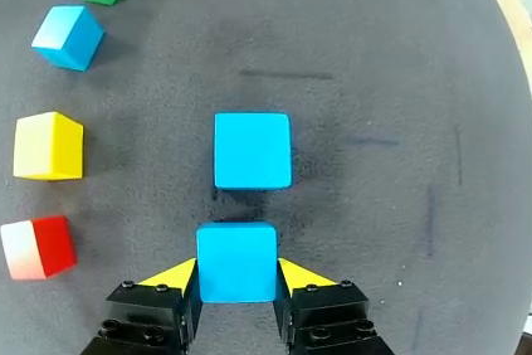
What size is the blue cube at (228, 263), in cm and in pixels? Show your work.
True span ≈ 2.8 cm
Edges: (198, 263), (276, 263)
Span in the image = 276 - 198 = 78 px
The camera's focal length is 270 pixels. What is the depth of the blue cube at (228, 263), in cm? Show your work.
Distance = focal length · true span / span in the image = 270 · 2.8 / 78 = 9.7 cm
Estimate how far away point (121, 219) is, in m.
0.125
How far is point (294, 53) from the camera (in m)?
0.139
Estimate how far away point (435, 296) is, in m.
0.124
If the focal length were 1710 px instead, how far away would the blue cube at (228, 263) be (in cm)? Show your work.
Distance = focal length · true span / span in the image = 1710 · 2.8 / 78 = 61.4 cm
